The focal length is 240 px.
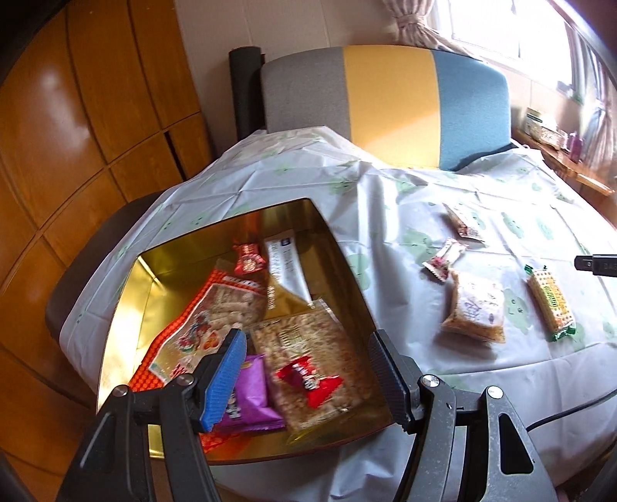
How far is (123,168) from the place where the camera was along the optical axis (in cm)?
68.3

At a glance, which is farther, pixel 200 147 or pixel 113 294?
pixel 200 147

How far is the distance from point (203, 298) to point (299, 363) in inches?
6.16

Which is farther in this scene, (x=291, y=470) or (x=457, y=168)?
(x=457, y=168)

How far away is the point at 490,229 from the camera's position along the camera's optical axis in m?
0.282

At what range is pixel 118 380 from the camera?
0.589 feet

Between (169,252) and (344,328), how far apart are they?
10.43 inches

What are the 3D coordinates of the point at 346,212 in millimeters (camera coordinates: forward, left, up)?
(332, -57, 83)

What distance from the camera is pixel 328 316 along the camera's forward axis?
7.69 inches

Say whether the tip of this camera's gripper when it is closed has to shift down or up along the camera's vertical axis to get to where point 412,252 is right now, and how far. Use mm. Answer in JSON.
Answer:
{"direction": "up", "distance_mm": 56}

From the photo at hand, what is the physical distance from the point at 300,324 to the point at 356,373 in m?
0.061

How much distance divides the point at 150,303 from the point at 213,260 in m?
0.116

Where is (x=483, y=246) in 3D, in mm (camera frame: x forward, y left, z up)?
(262, -246, 32)

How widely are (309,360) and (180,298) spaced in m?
0.208

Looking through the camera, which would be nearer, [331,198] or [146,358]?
[146,358]

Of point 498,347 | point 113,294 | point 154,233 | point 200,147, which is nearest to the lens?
point 498,347

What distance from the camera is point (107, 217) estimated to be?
25.53 inches

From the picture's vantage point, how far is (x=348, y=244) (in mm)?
291

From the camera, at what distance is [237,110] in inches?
36.57

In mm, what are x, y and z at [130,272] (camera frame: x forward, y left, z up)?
(262, 243, -4)

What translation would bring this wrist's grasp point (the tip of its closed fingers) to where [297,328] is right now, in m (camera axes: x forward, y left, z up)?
(0.060, 0.007, -0.013)

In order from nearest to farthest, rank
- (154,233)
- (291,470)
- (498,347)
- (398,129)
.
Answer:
(291,470) < (498,347) < (154,233) < (398,129)

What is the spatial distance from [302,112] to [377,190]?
0.716 metres

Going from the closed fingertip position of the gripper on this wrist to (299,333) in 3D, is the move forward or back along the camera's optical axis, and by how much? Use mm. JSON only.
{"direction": "forward", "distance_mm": 57}

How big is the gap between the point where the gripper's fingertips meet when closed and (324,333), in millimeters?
59

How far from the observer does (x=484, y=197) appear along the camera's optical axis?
0.336m

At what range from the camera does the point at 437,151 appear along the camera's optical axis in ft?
2.531
